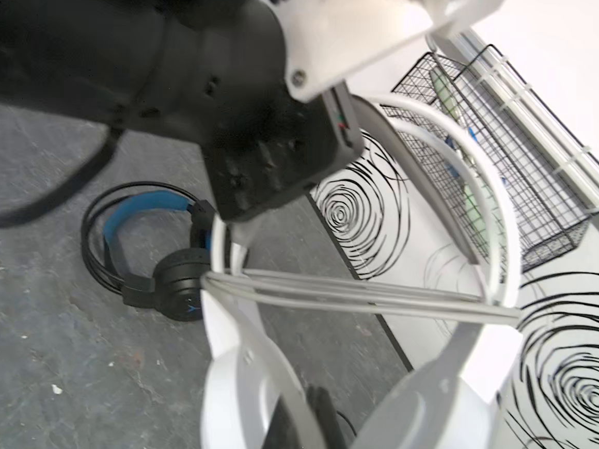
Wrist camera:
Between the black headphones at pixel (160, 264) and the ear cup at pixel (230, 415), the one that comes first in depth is the ear cup.
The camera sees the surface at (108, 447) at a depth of 38 centimeters.
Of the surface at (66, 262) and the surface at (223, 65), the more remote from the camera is the surface at (66, 262).
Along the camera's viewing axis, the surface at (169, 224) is 56 centimeters out.
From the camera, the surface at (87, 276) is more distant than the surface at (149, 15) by 37 centimeters.
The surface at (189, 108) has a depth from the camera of 11 centimeters.
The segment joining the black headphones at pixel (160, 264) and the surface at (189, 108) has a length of 37 centimeters.
